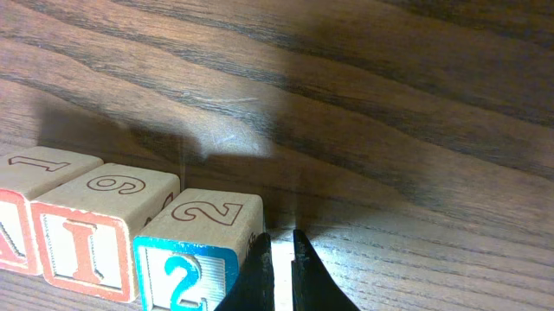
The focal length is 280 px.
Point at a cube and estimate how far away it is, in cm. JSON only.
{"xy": [93, 212], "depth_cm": 7.3}
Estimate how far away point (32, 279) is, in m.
0.131
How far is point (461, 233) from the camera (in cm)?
9.0
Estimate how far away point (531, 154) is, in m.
0.079
